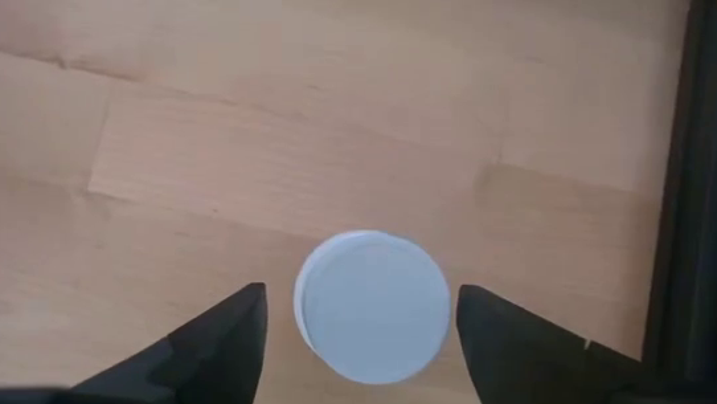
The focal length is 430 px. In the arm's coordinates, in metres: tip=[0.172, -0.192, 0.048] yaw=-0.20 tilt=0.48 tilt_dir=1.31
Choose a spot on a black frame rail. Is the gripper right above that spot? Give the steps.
Black frame rail: pixel (701, 199)
Where the gripper would land: (364, 311)
Offset right in the image: about 0.143 m
Offset up in the image: about 0.041 m
Image right, in the arm's axes = (cos(yaw), sin(yaw)) = (cos(-0.20), sin(-0.20)) = (0.980, -0.199)
Image up, in the arm's axes = (-sin(yaw), cos(yaw)) = (0.199, 0.980)
Move = offset right * image right + offset up * image up = 0.143 * (0.980, -0.199) + 0.041 * (0.199, 0.980) = (0.148, 0.012) m
Goal = tip + move = (0.172, -0.192) + (0.148, 0.012) = (0.320, -0.180) m
Length of the move = sqrt(0.148^2 + 0.012^2) = 0.148 m
Lined up (within 0.02 m)? 0.148 >= 0.02, so no
